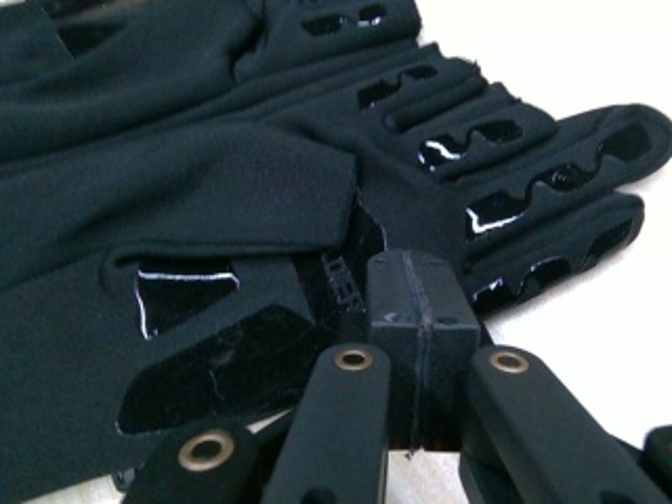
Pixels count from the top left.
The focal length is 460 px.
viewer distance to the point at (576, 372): 118 millimetres.
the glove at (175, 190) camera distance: 132 millimetres.
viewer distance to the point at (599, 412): 114 millimetres.
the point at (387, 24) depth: 172 millimetres.
